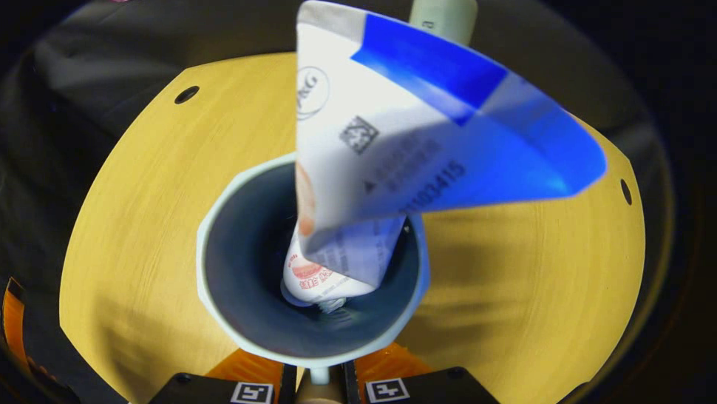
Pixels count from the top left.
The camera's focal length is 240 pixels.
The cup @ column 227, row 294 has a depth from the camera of 7 centimeters.
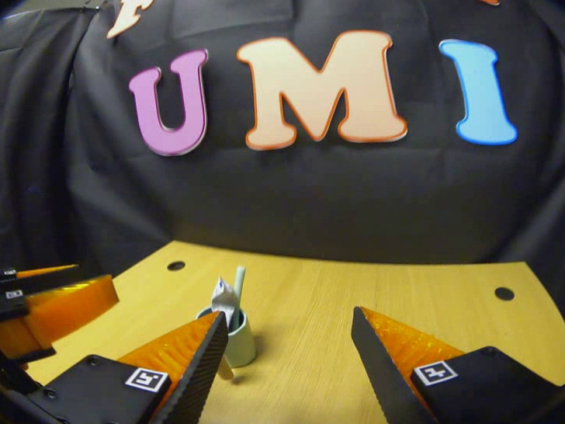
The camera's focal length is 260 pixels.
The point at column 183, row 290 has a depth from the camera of 60 centimeters.
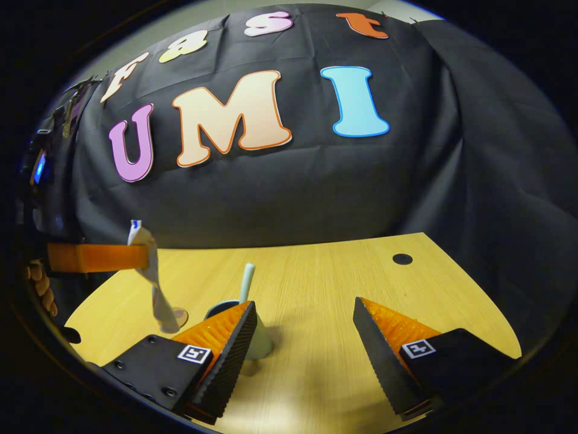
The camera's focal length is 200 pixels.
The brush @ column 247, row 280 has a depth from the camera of 25 centimeters.
